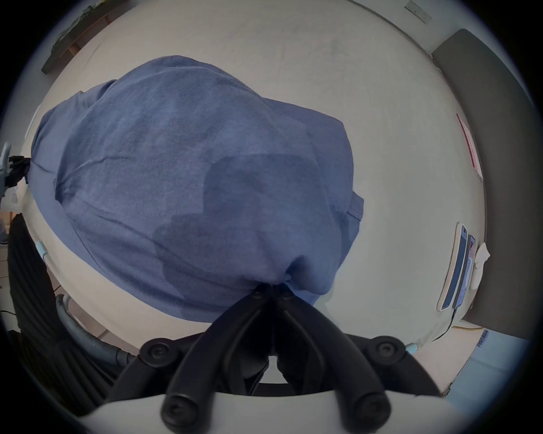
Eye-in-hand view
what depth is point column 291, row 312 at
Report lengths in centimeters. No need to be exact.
7cm.

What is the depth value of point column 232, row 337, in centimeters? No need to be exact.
6cm.

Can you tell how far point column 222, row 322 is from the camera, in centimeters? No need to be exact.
7cm.

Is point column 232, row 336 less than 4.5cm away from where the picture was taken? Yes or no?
No.

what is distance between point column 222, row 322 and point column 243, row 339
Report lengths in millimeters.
13mm.

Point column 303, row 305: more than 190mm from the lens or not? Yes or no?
No.

